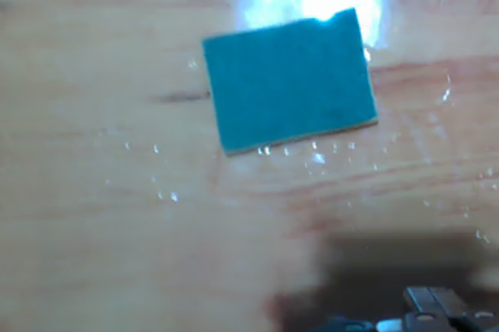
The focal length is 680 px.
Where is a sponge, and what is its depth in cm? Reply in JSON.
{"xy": [292, 89], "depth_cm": 40.1}
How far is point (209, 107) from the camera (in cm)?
42.6
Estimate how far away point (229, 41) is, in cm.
39.8
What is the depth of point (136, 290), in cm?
43.2
